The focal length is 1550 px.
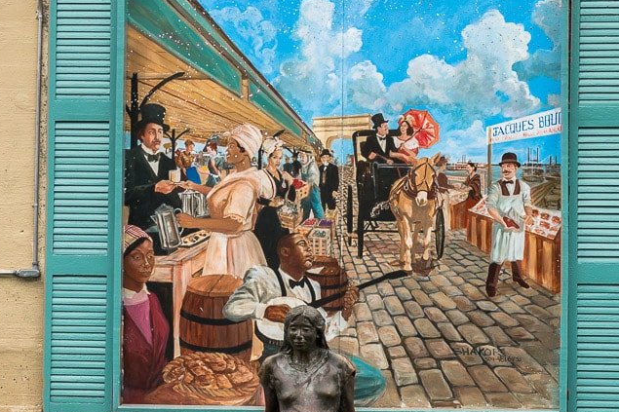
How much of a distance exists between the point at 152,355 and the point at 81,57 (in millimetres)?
2193

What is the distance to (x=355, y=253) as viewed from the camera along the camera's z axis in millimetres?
11073

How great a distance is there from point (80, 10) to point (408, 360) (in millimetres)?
3436

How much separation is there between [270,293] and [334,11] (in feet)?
6.79

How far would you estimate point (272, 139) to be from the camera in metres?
11.1

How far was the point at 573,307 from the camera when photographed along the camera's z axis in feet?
36.0

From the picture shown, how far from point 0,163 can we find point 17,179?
0.56ft

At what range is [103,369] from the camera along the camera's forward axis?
11046 millimetres

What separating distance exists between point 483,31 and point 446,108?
1.98 ft

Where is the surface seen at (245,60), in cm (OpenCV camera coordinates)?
(-46, -104, 1113)

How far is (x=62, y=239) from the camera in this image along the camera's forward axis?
36.3 ft

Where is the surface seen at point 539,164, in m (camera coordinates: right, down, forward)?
(1.62, -0.29, 11.02)

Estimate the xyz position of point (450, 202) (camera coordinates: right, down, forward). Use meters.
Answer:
(1.00, -0.03, 11.04)

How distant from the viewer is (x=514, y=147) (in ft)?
36.2

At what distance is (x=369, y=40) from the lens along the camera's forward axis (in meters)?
11.1

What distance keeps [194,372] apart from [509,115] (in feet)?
9.51

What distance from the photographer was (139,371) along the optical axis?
36.5 ft

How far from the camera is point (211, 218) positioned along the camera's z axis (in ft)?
36.5
